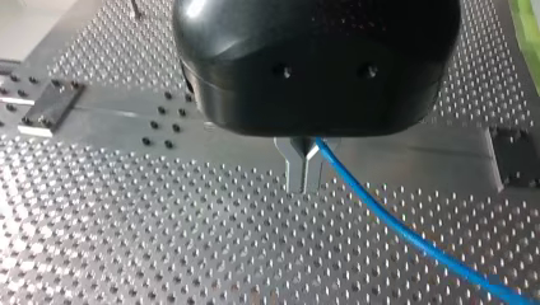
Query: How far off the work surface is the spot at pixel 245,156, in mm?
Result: approx. 0 millimeters
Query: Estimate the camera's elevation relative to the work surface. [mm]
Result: approx. 388 millimeters
